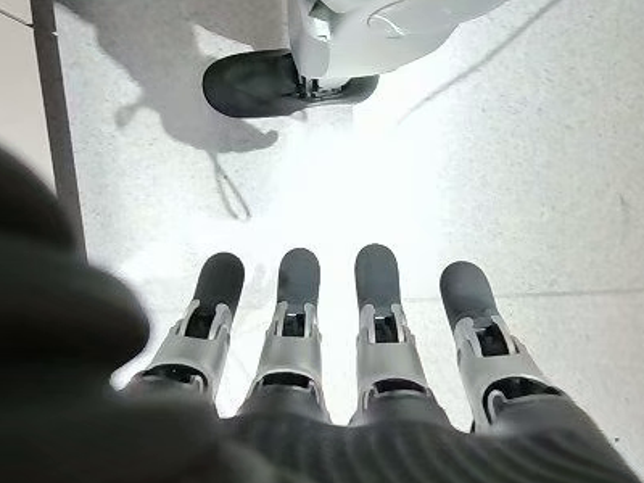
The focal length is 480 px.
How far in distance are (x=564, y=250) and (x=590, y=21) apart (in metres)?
0.240

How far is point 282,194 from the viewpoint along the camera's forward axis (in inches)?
21.04

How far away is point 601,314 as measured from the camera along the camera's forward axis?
56.9 cm

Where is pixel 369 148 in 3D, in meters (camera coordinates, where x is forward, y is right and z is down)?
(0.537, 0.051, -0.101)

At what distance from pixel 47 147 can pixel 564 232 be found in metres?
0.543

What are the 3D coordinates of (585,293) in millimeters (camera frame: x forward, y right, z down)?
(566, 301, 61)

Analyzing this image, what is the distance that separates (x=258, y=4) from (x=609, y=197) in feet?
1.416

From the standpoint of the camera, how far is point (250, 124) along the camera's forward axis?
0.522 meters

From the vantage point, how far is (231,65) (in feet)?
1.610

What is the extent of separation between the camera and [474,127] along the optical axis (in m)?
0.541

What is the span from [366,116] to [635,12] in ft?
0.964

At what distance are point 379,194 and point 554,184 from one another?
19.3 cm

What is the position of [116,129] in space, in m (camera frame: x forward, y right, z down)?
(0.506, -0.220, -0.119)

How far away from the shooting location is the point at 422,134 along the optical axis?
539mm

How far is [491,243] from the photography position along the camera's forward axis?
55.8 centimetres

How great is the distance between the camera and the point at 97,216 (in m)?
0.514

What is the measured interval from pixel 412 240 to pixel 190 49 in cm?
31.7

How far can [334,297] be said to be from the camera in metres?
0.555
